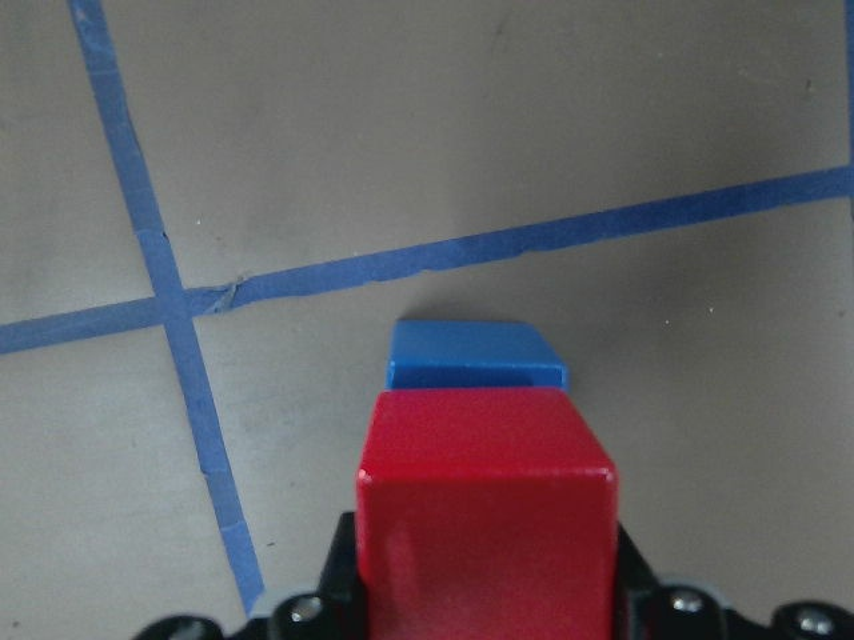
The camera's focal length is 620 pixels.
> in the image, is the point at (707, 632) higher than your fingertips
No
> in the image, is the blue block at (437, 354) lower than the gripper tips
No
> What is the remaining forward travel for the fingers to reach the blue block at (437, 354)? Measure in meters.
Approx. 0.019 meters
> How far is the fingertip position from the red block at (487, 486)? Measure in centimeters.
Approx. 4.7 centimeters
